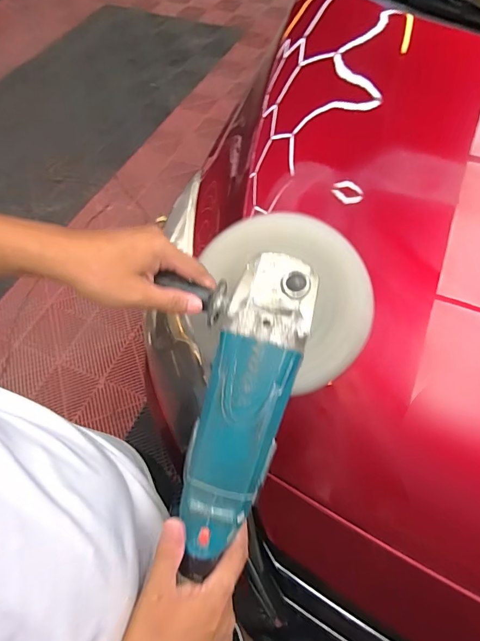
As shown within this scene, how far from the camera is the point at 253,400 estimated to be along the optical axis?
1.188ft

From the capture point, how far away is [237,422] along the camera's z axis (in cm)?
35.7

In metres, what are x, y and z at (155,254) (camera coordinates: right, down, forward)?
(-0.075, -0.059, 0.373)

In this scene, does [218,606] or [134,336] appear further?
[134,336]

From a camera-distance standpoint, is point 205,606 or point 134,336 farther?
point 134,336

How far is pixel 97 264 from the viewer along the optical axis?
368mm

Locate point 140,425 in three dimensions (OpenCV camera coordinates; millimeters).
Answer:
(-339, 370, 1384)

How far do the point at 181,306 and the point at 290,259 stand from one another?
0.397 feet

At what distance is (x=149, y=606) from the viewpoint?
0.324 metres

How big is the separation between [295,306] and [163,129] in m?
2.187

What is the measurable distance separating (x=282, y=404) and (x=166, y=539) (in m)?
0.158

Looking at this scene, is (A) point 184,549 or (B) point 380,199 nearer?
(A) point 184,549

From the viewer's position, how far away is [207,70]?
2.552 m

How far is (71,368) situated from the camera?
1.544 meters

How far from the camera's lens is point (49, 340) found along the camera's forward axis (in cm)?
161.5

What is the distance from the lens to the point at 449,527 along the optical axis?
679 millimetres

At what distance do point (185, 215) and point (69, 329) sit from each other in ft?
3.660

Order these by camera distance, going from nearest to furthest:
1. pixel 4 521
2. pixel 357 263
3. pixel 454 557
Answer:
pixel 4 521
pixel 357 263
pixel 454 557

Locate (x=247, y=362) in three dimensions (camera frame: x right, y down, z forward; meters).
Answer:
(0.009, 0.040, 0.364)

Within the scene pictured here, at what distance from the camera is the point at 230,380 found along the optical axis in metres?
0.365

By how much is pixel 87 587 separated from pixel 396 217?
0.510 metres

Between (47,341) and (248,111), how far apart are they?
127.7 cm

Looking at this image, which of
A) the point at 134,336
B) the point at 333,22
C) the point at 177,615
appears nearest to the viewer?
the point at 177,615
